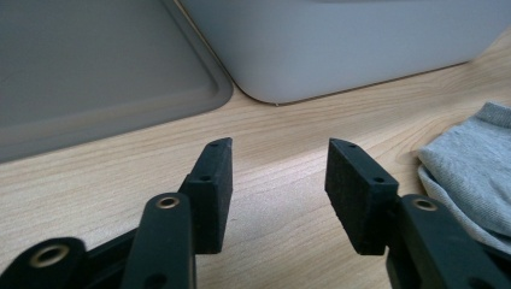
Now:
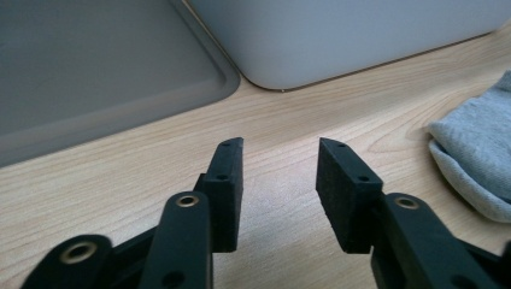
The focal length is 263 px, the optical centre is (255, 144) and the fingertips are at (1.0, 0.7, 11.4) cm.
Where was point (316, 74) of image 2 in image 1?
[310, 89]
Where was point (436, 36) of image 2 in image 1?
[423, 62]
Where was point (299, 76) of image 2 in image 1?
[293, 90]
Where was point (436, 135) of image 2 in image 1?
[426, 162]
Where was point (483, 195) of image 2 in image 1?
[471, 227]
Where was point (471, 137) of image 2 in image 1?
[458, 166]
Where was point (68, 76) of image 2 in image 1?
[41, 70]
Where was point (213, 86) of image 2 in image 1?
[205, 94]
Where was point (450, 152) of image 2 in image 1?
[438, 180]
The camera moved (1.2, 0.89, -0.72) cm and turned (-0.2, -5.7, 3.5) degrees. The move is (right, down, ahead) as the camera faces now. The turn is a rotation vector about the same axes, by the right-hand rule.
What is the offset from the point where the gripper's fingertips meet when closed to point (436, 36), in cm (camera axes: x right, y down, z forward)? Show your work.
In image 1: (423, 62)
Lens distortion: small
Without the rotation = (423, 62) rotated by (0.2, 5.7, -3.5) degrees = (457, 43)
Disparity in x = 457 - 436 = 21 px
Pixels from centre = 457 - 255 = 202 px
Depth = (focal length * move right - pixels from centre * move ahead) / disparity = (263 * 1.2 - 202 * (-0.72)) / 21 = (315.6 - (-145.44)) / 21 = 461.04 / 21 = 22.0 cm
Right of the camera ≈ 15.4 cm
Down from the camera ≈ -9.2 cm
From the fingertips = (right, down, depth) - fingertips = (15.4, -9.2, 22.0) - (1.0, 0.7, 11.4) = (14.4, -9.9, 10.6) cm
Would closing now pinch that exact spot? no
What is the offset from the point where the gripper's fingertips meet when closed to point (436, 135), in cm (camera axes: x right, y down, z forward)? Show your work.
In image 1: (426, 162)
Lens distortion: small
Without the rotation = (426, 162) rotated by (0.2, 5.7, -3.5) degrees = (467, 150)
Disparity in x = 467 - 436 = 31 px
Pixels from centre = 467 - 255 = 212 px
Depth = (focal length * move right - pixels from centre * move ahead) / disparity = (263 * 1.2 - 212 * (-0.72)) / 31 = (315.6 - (-152.64)) / 31 = 468.24 / 31 = 15.1 cm
Right of the camera = (x - centre x) * depth / focal length = (436 - 255) * 15.1 / 263 = 10.4 cm
Down from the camera = (y - centre y) * depth / focal length = (135 - 144) * 15.1 / 263 = -0.5 cm
From the fingertips = (right, down, depth) - fingertips = (10.4, -0.5, 15.1) - (1.0, 0.7, 11.4) = (9.4, -1.2, 3.7) cm
Would closing now pinch that exact spot? no
